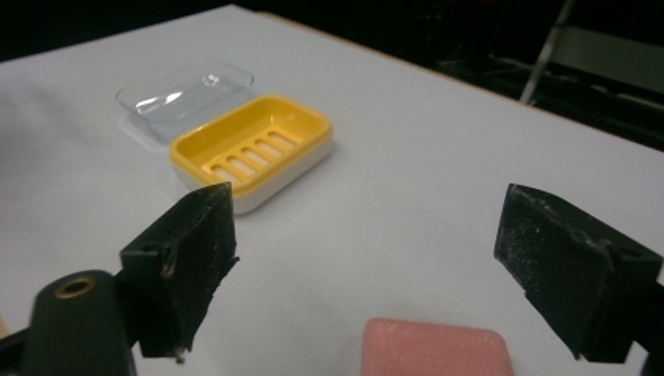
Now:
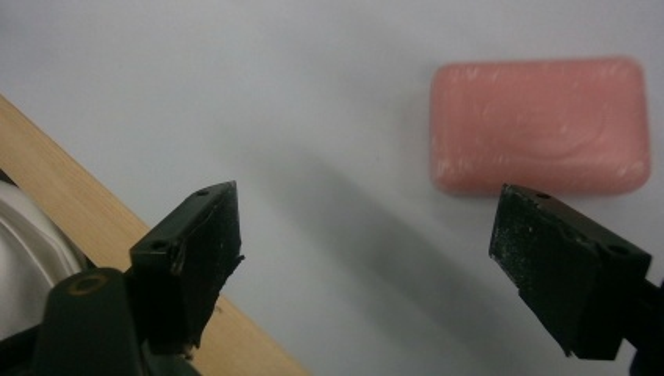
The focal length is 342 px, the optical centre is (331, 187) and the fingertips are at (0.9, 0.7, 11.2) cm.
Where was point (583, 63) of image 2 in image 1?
[466, 330]
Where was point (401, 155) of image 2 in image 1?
out of view
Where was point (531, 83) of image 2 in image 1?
[432, 340]
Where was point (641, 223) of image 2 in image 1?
out of view
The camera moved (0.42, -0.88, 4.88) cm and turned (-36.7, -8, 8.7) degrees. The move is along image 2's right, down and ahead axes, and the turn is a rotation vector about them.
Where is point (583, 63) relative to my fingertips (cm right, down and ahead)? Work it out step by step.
In image 1: (466, 330)
Lens distortion: small
With the camera's turn undone = (466, 330) rotated by (36.7, 8, -8.7) degrees = (524, 77)
Parallax in x = 524 − 583 = -59 px
Pixels from centre = 524 − 331 = 193 px
Depth = (focal length × move right − pixels from centre × move ahead) ÷ parallax = (342 × 0.42 − 193 × 4.88) ÷ (-59) = (143.64 − 941.84) ÷ (-59) = -798.2 ÷ (-59) = 13.5 cm
Right of the camera ≈ 10.1 cm
Down from the camera ≈ -5.0 cm
Offset = (right, down, depth) − fingertips = (10.1, -5.0, 13.5) − (0.9, 0.7, 11.2) = (9.2, -5.7, 2.3) cm
Between the fingers? no
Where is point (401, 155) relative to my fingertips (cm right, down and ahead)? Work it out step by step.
In image 1: out of view, so can't triangulate
Depth by eye ≈ 16.7 cm
Right of the camera = (x − centre x) × depth ÷ focal length = (401 − 331) × 16.7 ÷ 342 = 3.4 cm
Down from the camera = (y − centre y) × depth ÷ focal length = (155 − 187) × 16.7 ÷ 342 = -1.6 cm
Offset = (right, down, depth) − fingertips = (3.4, -1.6, 16.7) − (0.9, 0.7, 11.2) = (2.5, -2.3, 5.5) cm
Between the fingers? no
